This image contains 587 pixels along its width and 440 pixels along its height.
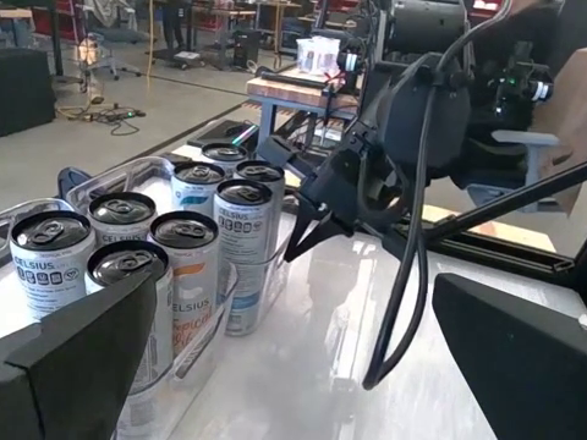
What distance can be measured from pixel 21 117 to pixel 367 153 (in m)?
3.86

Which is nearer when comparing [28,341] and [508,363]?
[28,341]

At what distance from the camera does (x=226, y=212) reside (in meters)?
0.36

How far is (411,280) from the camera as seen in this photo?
57.7cm

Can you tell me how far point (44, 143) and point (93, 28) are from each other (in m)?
2.07

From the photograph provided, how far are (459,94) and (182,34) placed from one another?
537.7 centimetres

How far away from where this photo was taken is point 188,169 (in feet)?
1.33

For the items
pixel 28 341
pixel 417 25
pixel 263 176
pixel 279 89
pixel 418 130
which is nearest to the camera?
pixel 28 341

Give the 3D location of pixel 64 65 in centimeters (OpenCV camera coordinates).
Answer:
(-265.0, -179.0, 437.7)

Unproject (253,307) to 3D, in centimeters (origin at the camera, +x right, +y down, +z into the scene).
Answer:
(-4.2, 9.2, 41.4)

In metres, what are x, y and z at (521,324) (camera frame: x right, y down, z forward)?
(0.044, 0.020, 0.079)

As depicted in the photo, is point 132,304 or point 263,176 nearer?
point 132,304

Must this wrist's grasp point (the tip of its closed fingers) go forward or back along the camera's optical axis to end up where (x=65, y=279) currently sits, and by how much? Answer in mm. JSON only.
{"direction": "forward", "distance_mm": 164}

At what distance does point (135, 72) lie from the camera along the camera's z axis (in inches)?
198.68

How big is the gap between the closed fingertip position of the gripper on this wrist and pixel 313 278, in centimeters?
44.4

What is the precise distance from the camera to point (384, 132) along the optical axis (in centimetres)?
28.6

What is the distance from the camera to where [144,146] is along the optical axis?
3.26m

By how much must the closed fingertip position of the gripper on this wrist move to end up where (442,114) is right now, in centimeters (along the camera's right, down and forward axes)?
(10.1, -9.3, 17.3)

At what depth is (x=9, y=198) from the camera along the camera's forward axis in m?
2.26

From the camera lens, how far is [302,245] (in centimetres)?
41.2

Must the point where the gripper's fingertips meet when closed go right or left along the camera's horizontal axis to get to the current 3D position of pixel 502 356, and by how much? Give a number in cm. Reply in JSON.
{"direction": "right", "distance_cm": 4.1}

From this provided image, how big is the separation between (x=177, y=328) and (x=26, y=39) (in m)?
4.53

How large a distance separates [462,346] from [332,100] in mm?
1809

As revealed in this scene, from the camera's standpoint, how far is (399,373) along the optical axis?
1.399 feet

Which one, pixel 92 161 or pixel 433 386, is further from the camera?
pixel 92 161

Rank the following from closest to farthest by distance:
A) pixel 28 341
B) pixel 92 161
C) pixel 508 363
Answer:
pixel 28 341 → pixel 508 363 → pixel 92 161
